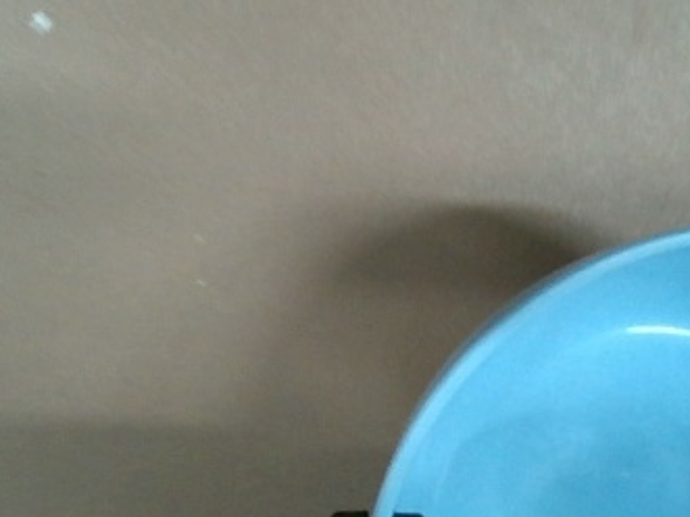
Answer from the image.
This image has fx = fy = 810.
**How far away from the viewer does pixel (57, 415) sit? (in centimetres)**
19.4 centimetres

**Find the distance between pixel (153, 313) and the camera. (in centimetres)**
19.1 centimetres

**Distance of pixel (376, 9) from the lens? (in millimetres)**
182 millimetres

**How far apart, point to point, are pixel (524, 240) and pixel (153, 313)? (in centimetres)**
8.9 centimetres

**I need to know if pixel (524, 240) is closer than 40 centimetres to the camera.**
yes

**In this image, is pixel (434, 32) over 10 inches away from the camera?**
no

